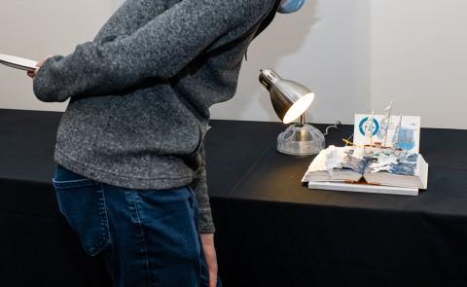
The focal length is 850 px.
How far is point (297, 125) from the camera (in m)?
2.83
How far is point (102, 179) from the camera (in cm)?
186.0
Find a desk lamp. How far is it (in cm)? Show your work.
Location: (291, 111)
Edges: (271, 69), (308, 154)
Apparent size = √((308 - 271)² + (154 - 69)²) = 93 px
Physical size ≈ 29.5 cm
Depth = focal length × physical size / apparent size = 850 × 29.5 / 93 = 269.6 cm
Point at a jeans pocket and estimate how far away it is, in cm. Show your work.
Location: (85, 211)
Edges: (70, 180), (101, 249)
Apparent size = √((101 - 70)² + (249 - 180)²) = 76 px
Physical size ≈ 17.1 cm
Depth = focal length × physical size / apparent size = 850 × 17.1 / 76 = 191.3 cm
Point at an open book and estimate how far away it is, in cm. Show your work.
Location: (367, 171)
Edges: (308, 168), (427, 174)
Apparent size = √((427 - 308)² + (174 - 168)²) = 119 px
Physical size ≈ 34.1 cm
Depth = focal length × physical size / apparent size = 850 × 34.1 / 119 = 243.6 cm
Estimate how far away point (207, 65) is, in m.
1.91
